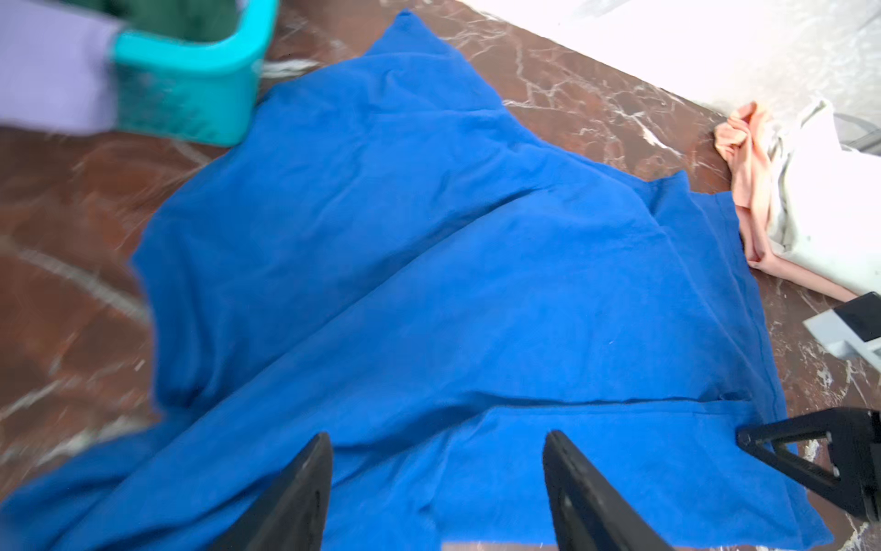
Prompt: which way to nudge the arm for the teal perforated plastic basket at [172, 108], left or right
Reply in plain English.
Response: left

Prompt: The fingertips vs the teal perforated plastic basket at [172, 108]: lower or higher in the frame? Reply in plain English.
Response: The fingertips are lower in the frame.

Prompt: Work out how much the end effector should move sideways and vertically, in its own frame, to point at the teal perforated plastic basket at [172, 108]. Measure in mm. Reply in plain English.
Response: Move the gripper 165 mm to the left and 88 mm up.

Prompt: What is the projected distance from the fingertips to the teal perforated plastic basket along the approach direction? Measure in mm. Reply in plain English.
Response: Approx. 158 mm.

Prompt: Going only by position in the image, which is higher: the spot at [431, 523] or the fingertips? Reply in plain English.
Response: The fingertips are higher in the image.

